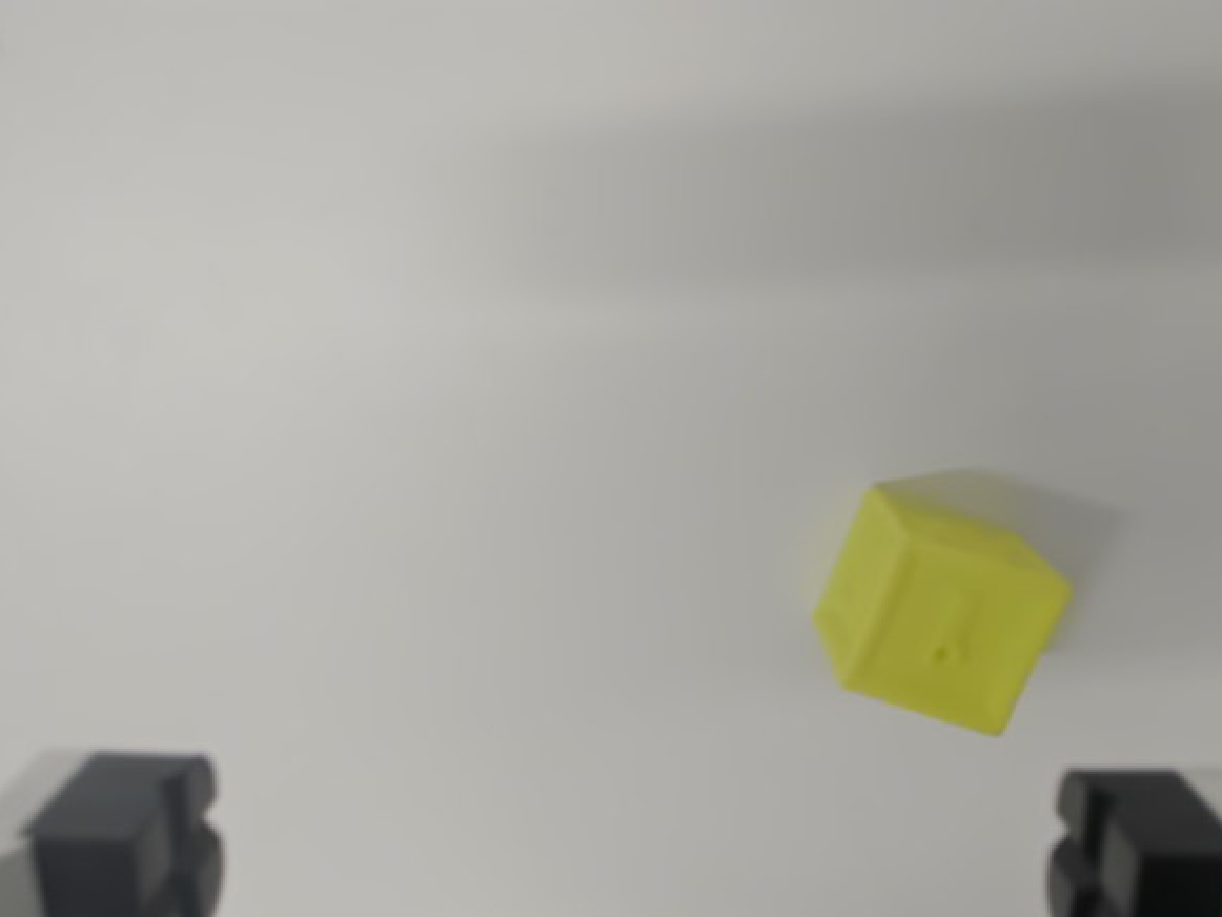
Q1. Width across the yellow cube, please. Round it.
A1. About 7 cm across.

